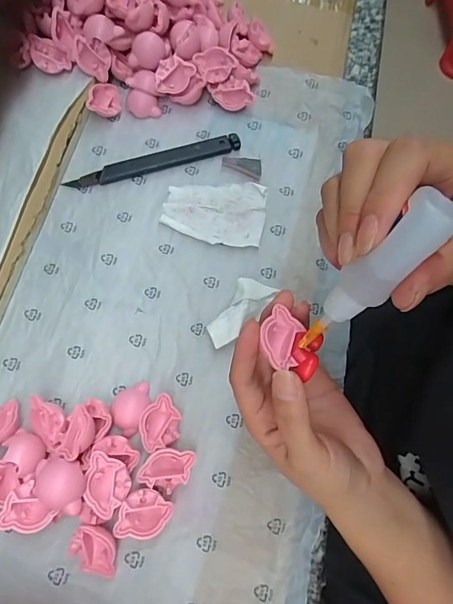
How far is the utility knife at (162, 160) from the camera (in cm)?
35.8
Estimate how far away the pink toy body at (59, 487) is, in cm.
25.4
